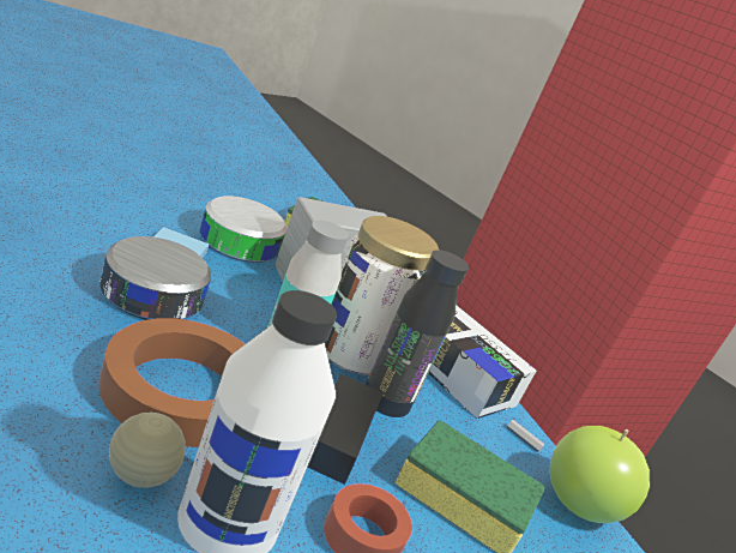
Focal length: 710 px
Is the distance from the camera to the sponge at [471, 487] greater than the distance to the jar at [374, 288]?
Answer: no
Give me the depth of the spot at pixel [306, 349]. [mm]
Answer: 350 millimetres
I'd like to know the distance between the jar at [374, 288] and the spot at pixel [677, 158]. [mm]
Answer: 1086 millimetres
